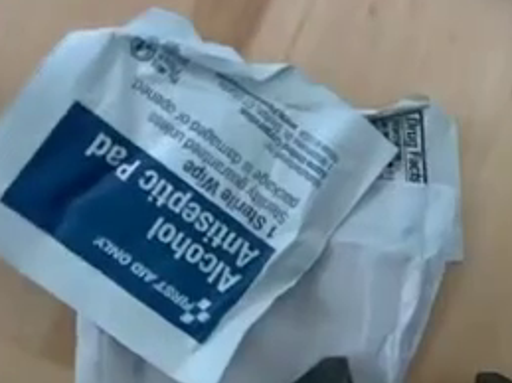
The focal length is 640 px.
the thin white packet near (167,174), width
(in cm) about 5.0 cm
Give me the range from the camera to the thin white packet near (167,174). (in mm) about 99 mm
